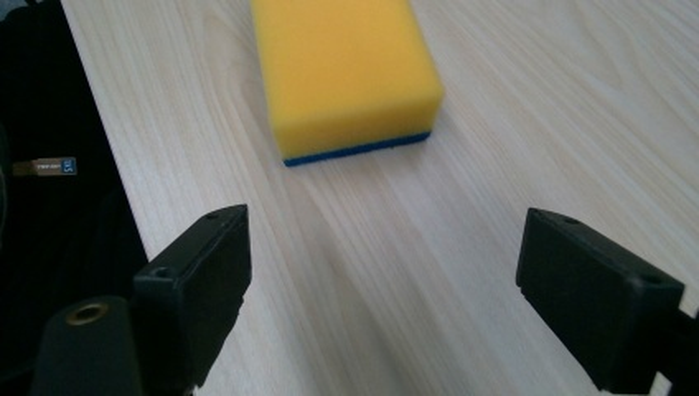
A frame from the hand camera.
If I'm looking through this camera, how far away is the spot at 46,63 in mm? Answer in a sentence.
The spot at 46,63 sits about 297 mm away.
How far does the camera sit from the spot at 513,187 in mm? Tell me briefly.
Estimated at 161 mm.
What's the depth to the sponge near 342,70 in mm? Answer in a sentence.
Its depth is about 142 mm.
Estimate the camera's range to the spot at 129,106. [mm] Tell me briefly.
176 mm from the camera.
